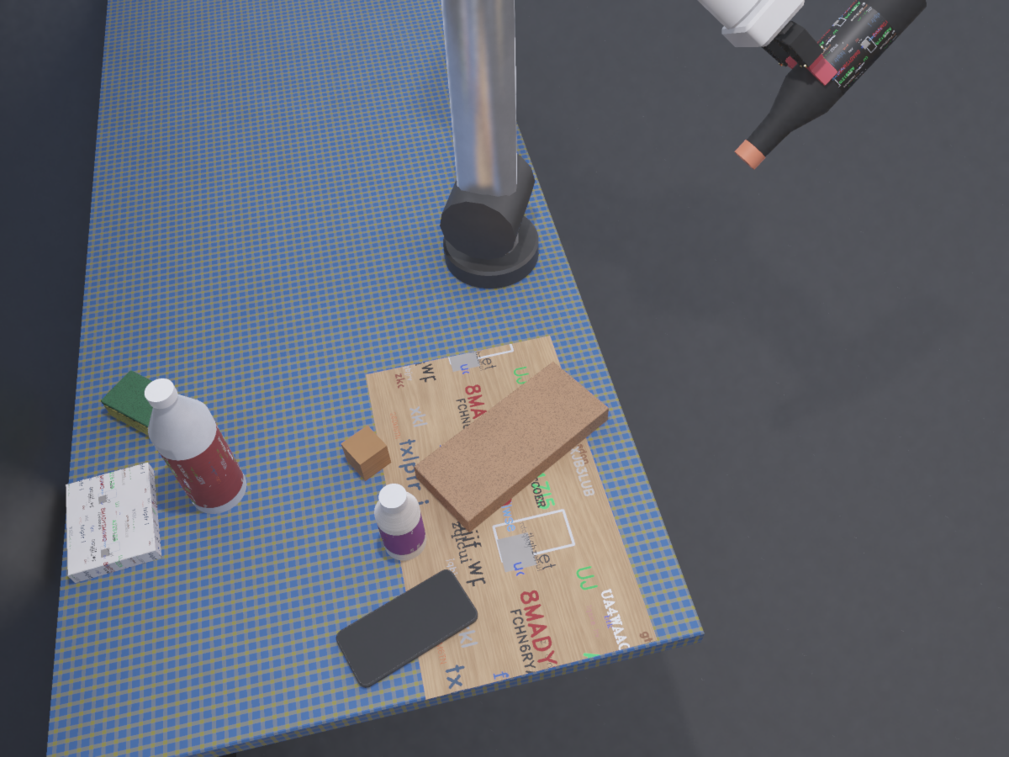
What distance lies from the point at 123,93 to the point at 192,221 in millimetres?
386

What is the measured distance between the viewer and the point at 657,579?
3.305ft

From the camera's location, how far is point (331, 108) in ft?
5.046

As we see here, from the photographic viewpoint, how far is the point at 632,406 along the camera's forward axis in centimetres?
202.7

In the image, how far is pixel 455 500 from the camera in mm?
1043

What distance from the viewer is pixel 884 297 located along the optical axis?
7.196 ft

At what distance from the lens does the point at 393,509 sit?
3.118ft

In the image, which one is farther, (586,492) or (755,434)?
(755,434)

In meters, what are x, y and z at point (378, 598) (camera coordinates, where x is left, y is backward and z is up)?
(0.143, -1.005, -0.250)

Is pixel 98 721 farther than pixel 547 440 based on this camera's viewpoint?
No

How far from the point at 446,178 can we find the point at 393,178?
87mm

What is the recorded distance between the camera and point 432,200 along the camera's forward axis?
139.1cm

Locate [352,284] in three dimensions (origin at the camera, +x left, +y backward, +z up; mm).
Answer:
(221, -1291, 137)

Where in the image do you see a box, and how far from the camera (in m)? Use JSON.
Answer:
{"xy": [510, 445], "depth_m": 1.085}

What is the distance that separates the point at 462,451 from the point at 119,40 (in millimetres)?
1164

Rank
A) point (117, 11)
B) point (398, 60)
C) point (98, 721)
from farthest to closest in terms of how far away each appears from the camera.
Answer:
point (117, 11)
point (398, 60)
point (98, 721)

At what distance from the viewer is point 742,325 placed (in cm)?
215.5

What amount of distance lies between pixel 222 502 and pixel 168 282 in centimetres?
41.2
